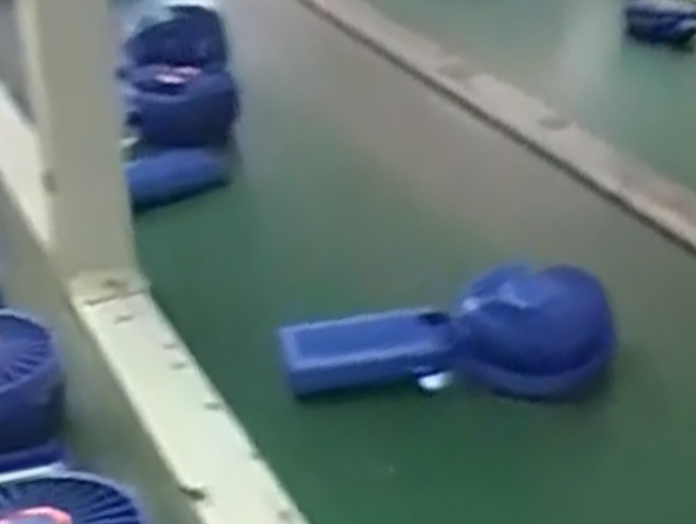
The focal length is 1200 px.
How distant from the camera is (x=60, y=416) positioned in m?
0.580

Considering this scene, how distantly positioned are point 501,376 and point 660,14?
70.1 cm

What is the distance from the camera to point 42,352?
0.593 metres

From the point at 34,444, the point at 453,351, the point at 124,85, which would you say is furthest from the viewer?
the point at 124,85

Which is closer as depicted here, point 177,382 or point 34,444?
point 34,444

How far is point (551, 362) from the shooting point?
25.15 inches

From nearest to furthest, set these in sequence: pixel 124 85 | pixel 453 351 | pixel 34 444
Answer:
1. pixel 34 444
2. pixel 453 351
3. pixel 124 85

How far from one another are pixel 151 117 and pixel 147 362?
319 millimetres

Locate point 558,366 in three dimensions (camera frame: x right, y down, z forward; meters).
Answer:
(0.113, 0.056, 0.639)

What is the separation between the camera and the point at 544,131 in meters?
1.003

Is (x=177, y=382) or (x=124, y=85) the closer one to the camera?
(x=177, y=382)

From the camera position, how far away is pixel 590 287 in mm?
654

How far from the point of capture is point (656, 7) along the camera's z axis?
122.6cm

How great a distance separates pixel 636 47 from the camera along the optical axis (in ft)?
4.221

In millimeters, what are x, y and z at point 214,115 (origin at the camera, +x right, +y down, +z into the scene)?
(-104, -114, 968)

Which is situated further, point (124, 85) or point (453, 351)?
point (124, 85)

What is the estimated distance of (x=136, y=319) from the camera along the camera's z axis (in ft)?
2.281

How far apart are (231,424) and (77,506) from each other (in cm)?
12.2

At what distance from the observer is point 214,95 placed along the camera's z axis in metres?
0.949

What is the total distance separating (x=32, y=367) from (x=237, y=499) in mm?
118

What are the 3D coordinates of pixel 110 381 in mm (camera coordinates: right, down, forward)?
(-127, 64, 657)

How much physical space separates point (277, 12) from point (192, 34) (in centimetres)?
17.7

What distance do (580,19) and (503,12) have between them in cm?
10.1
